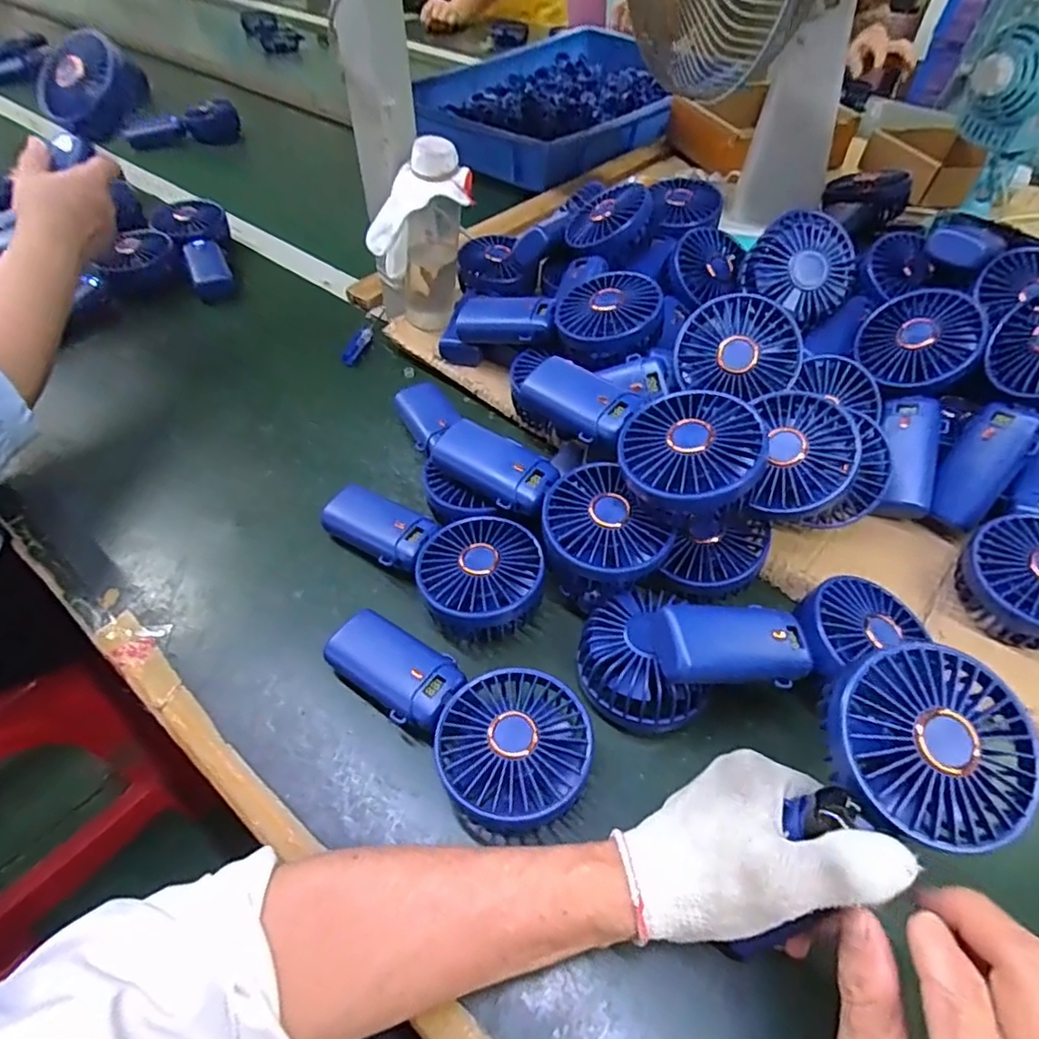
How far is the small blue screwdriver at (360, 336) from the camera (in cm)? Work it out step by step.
Edge pixels: (383, 306), (346, 365)
True size across the view ≈ 7.6 cm
Apparent size = sqrt((383 - 346)^2 + (365 - 306)^2) = 70 px
Focal length ≈ 620 px
Depth = focal length * true size / apparent size = 620 * 7.6 / 70 = 67.3 cm
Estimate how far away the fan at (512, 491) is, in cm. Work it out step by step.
Edge pixels: (429, 446), (666, 557)
True size across the view ≈ 18.7 cm
Apparent size = sqrt((666 - 429)^2 + (557 - 446)^2) = 262 px
Depth = focal length * true size / apparent size = 620 * 18.7 / 262 = 44.3 cm
